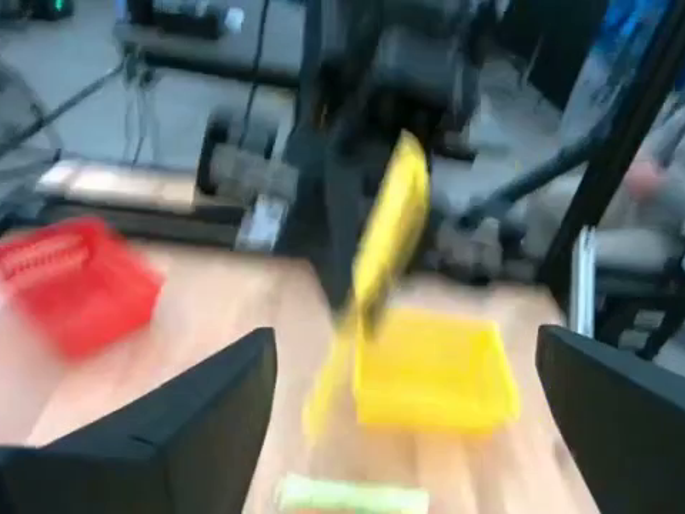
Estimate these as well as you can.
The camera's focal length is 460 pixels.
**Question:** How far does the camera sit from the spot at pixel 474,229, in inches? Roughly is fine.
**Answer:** 11 inches

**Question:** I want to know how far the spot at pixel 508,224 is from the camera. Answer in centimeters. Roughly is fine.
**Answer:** 28 centimeters

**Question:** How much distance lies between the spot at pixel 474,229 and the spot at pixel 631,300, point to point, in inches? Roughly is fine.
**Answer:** 21 inches

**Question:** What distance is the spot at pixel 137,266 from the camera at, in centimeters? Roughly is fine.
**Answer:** 50 centimeters

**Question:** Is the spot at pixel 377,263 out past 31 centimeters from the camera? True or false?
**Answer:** false

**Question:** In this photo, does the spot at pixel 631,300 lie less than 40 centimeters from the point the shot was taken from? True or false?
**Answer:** false

